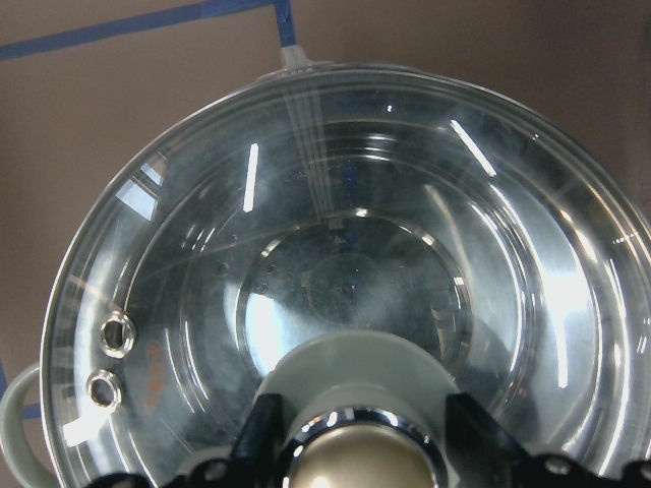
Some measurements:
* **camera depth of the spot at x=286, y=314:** 0.24 m
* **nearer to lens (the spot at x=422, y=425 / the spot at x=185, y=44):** the spot at x=422, y=425
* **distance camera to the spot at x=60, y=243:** 0.31 m
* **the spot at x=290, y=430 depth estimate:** 0.13 m
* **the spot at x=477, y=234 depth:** 0.22 m
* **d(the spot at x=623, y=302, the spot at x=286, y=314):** 0.15 m
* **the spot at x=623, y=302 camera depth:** 0.19 m
